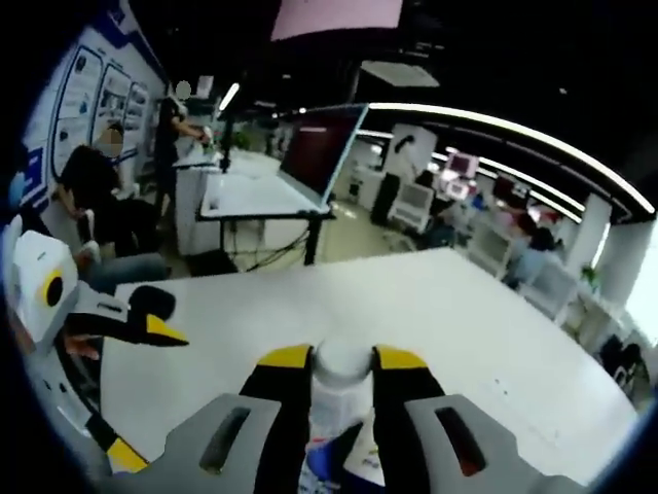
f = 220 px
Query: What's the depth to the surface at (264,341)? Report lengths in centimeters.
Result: 29.7 cm.
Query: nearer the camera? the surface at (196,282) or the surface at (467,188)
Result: That would be the surface at (196,282).
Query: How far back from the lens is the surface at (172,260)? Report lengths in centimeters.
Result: The surface at (172,260) sits about 143.2 cm away.
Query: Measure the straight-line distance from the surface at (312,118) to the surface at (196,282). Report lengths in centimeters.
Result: roughly 53.5 cm
